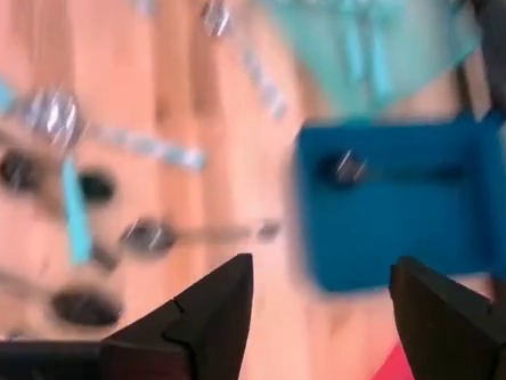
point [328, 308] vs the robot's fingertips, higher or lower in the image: lower
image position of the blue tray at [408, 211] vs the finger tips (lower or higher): higher
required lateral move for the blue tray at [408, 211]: right
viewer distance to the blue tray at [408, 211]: 18 inches
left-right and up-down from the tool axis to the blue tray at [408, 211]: 6 inches to the right, then 5 inches down
